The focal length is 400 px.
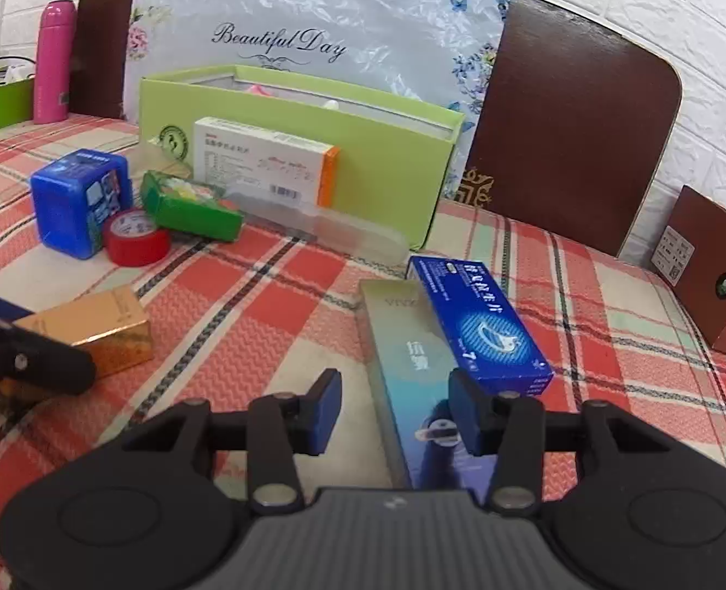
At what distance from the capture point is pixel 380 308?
211 millimetres

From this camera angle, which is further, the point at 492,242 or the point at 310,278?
the point at 492,242

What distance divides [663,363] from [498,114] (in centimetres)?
28.6

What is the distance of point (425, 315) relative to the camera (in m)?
0.212

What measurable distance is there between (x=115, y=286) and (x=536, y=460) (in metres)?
0.226

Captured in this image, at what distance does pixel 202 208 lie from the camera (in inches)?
9.38

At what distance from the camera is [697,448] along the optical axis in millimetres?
179

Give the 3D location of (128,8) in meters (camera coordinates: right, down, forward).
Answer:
(-0.339, -0.392, 0.391)

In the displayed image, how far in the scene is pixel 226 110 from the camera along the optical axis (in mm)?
276

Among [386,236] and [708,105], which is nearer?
[386,236]

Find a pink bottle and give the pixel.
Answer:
(54, 62)

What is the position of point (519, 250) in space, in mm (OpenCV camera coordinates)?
(137, -39, 338)

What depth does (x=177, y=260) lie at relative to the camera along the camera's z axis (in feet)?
0.770

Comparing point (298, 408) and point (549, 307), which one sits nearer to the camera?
point (298, 408)

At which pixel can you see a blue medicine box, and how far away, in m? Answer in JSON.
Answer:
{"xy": [480, 330], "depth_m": 0.212}

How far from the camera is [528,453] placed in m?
0.068

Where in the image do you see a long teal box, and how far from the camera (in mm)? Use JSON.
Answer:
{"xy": [415, 379], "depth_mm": 172}

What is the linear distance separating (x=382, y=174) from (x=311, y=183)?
5.0cm

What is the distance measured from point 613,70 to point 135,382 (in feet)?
1.546

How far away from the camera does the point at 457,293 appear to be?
23.7 centimetres
